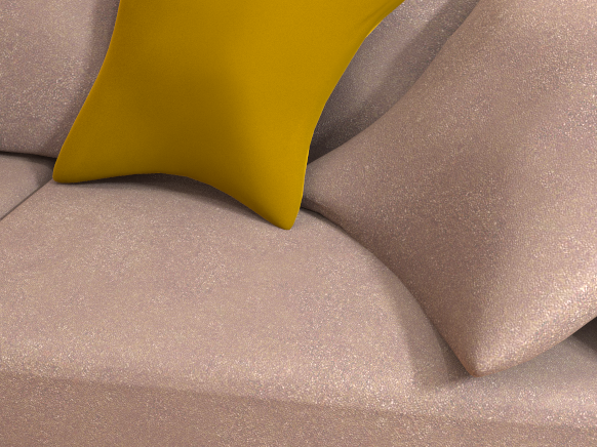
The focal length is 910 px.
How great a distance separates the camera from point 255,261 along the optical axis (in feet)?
4.51

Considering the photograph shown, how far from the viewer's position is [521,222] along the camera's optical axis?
1.14 m

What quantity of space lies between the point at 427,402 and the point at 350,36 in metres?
0.65

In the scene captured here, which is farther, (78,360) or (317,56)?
(317,56)

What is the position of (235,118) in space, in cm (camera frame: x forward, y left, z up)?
(148, 10, 17)

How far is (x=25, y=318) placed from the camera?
1230 millimetres

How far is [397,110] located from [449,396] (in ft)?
1.80

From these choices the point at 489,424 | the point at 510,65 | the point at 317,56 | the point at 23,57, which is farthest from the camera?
the point at 23,57

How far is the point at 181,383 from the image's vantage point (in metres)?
1.16

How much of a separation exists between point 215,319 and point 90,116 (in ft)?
2.00

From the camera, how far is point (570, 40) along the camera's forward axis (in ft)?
4.11

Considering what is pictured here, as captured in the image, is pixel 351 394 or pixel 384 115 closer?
pixel 351 394

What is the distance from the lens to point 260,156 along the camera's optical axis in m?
1.48

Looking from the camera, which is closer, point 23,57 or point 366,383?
point 366,383

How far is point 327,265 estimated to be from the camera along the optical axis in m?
1.37

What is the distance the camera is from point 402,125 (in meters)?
1.44

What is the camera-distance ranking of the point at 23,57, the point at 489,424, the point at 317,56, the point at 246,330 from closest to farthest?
1. the point at 489,424
2. the point at 246,330
3. the point at 317,56
4. the point at 23,57

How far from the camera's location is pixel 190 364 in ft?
3.81

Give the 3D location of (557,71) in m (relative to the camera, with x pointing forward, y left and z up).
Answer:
(1.23, -0.34, 0.20)

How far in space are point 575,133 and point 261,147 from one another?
52cm

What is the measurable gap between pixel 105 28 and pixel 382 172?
27.5 inches

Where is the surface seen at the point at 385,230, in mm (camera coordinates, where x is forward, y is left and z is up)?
(1377, -130, -10)

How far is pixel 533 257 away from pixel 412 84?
2.06ft
